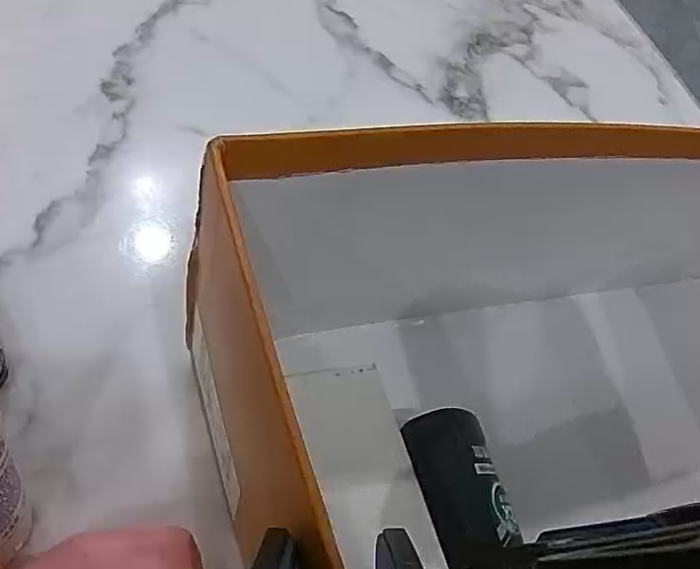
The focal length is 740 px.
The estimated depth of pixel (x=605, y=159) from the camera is 263 mm.
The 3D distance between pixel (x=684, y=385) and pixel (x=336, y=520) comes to 205 mm.
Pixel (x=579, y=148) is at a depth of 254 mm.
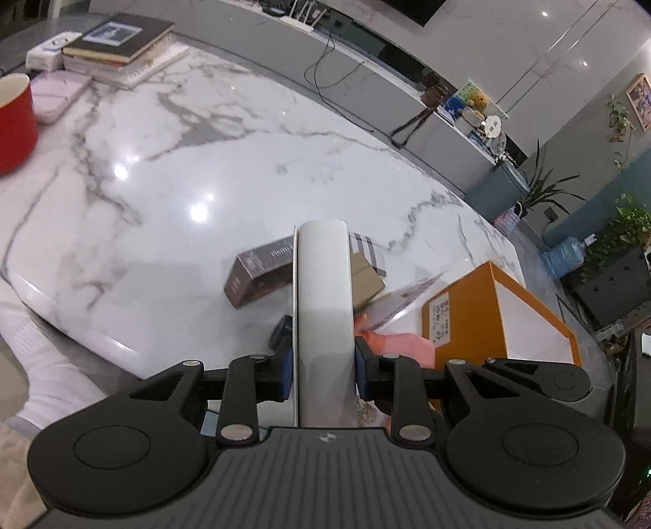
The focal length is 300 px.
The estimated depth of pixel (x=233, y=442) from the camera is 55 mm.
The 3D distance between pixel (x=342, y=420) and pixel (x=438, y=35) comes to 2030 mm.
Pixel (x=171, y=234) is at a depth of 269 mm.
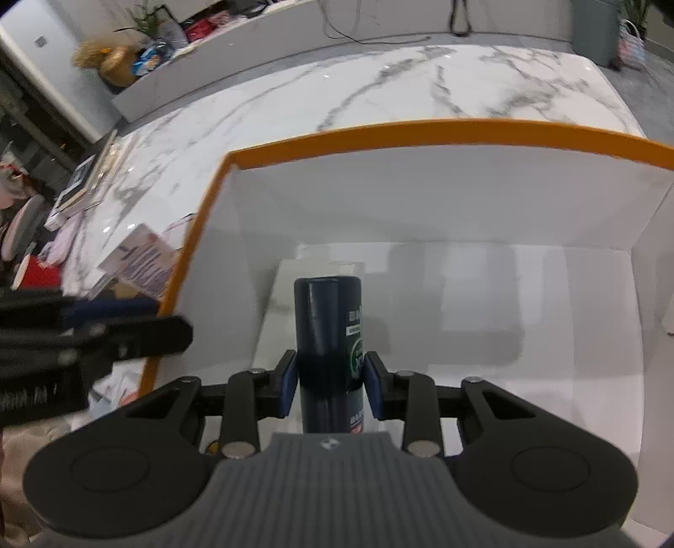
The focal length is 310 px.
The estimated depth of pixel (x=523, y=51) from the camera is 319 mm.
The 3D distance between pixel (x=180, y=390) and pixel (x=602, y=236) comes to 274 mm.
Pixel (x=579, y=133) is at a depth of 113 mm.
